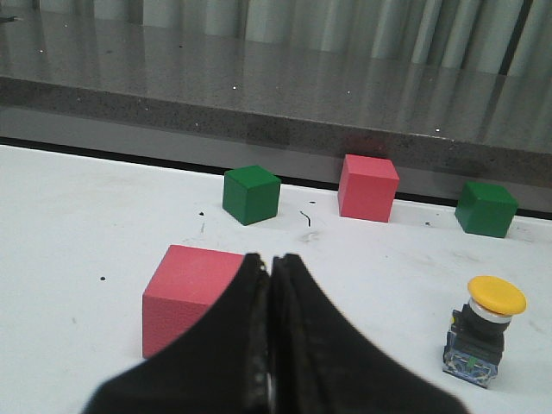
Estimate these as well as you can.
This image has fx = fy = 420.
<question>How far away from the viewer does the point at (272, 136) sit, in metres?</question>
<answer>0.559 metres</answer>
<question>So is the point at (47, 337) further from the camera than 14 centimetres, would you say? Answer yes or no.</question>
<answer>yes</answer>
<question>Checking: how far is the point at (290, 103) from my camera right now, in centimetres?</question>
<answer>60.4 centimetres</answer>
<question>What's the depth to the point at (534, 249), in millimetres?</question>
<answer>504 millimetres</answer>
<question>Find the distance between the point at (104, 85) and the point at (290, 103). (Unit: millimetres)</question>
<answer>252 millimetres</answer>
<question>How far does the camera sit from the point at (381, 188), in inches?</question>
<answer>19.6 inches</answer>
